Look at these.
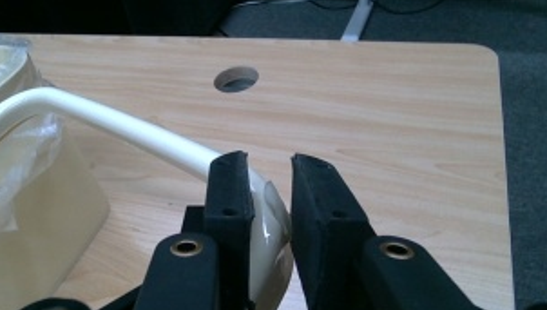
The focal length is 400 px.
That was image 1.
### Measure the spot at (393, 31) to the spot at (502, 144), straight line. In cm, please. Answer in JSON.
{"estimate_cm": 146.1}

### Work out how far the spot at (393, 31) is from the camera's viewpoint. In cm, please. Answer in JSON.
{"estimate_cm": 166.2}

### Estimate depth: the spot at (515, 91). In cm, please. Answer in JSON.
{"estimate_cm": 132.6}

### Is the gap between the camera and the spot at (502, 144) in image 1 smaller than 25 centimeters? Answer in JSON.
{"estimate": false}

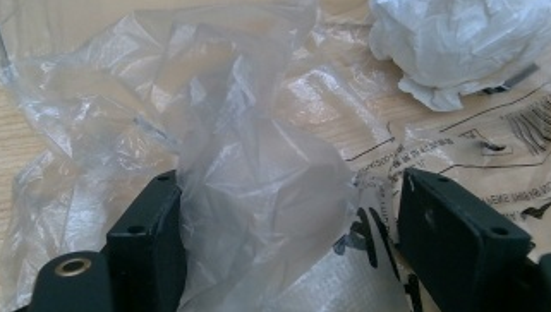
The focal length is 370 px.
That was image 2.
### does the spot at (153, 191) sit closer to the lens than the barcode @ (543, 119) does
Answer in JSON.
{"estimate": true}

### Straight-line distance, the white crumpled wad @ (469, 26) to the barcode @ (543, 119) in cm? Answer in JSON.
{"estimate_cm": 3.7}

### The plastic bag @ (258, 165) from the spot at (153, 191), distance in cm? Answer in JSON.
{"estimate_cm": 3.0}

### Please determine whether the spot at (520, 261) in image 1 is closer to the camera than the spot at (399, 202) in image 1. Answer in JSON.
{"estimate": false}

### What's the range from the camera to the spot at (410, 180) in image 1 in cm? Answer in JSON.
{"estimate_cm": 30.8}

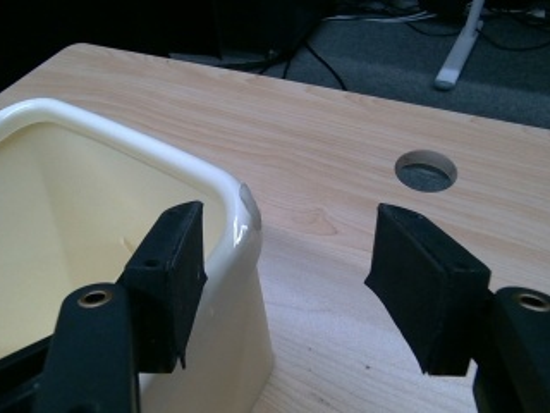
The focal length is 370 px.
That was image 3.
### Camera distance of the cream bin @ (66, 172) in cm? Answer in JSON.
{"estimate_cm": 20.8}

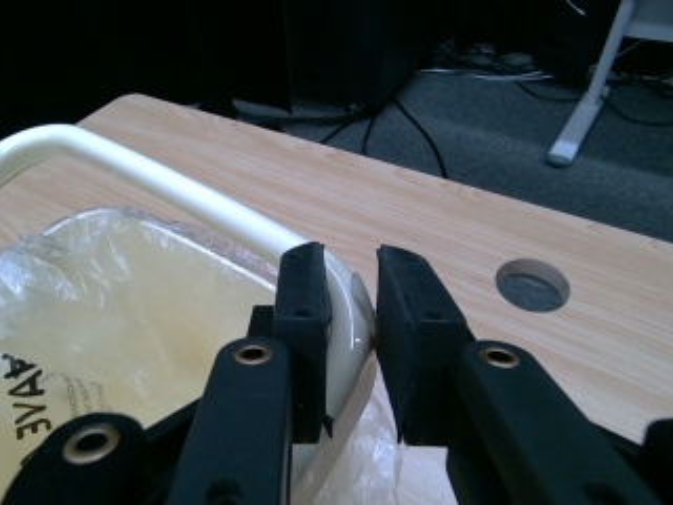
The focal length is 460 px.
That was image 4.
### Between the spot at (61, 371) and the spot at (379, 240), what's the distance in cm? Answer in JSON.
{"estimate_cm": 25.1}

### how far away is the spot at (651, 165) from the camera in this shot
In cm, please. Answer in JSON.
{"estimate_cm": 139.6}

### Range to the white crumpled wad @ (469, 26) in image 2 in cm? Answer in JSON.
{"estimate_cm": 11.5}

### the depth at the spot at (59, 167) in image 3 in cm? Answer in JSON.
{"estimate_cm": 20.6}

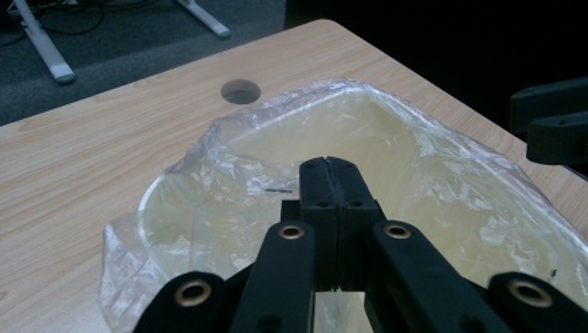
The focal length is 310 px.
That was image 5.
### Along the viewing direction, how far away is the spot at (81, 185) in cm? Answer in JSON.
{"estimate_cm": 28.0}

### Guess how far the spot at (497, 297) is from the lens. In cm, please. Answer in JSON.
{"estimate_cm": 5.5}

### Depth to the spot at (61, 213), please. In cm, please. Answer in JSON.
{"estimate_cm": 26.1}

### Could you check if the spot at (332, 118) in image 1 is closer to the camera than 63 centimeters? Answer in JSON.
{"estimate": true}

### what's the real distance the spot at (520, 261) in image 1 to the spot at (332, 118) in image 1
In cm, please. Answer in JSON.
{"estimate_cm": 81.1}

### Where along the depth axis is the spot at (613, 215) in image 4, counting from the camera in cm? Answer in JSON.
{"estimate_cm": 126.5}

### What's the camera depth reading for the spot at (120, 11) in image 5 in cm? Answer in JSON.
{"estimate_cm": 163.4}

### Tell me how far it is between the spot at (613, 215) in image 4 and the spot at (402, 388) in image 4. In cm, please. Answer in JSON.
{"estimate_cm": 139.6}

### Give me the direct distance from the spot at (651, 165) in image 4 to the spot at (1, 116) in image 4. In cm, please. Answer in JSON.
{"estimate_cm": 169.9}

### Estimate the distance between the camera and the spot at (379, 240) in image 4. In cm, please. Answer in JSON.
{"estimate_cm": 37.7}

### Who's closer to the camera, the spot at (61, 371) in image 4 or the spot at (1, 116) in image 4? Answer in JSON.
{"estimate": "spot at (61, 371) in image 4"}

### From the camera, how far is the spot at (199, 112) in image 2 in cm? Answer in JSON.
{"estimate_cm": 11.6}

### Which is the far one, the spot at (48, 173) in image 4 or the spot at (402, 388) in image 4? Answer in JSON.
{"estimate": "spot at (48, 173) in image 4"}

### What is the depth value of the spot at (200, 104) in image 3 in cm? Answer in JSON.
{"estimate_cm": 42.3}

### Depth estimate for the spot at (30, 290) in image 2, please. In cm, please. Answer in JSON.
{"estimate_cm": 8.9}

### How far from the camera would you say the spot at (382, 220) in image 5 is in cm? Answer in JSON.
{"estimate_cm": 7.7}

